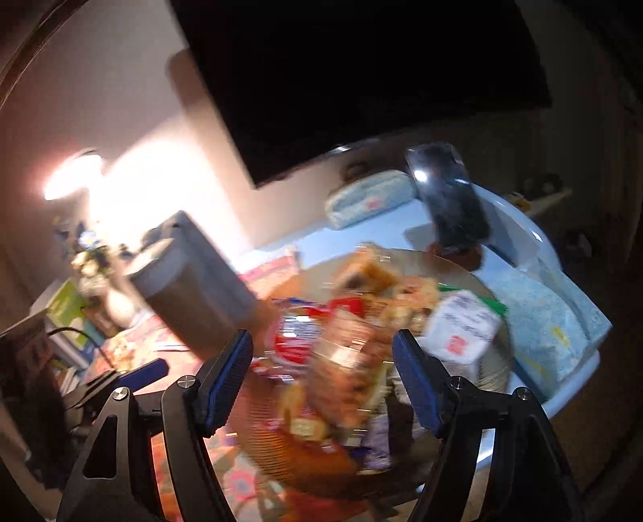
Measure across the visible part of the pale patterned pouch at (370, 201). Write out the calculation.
Actual span ~ 8.4 cm
Endpoints: (361, 178), (376, 215)
Span in the image = sqrt((376 - 361)**2 + (215 - 178)**2) = 40 px
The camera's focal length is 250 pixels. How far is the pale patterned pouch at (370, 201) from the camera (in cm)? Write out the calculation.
Distance from the camera = focal length * actual span / span in the image = 250 * 8.4 / 40 = 52.5 cm
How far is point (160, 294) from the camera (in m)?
0.200
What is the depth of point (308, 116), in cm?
39.1
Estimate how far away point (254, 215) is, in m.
0.582
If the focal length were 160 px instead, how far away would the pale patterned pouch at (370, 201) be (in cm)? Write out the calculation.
Distance from the camera = focal length * actual span / span in the image = 160 * 8.4 / 40 = 33.6 cm
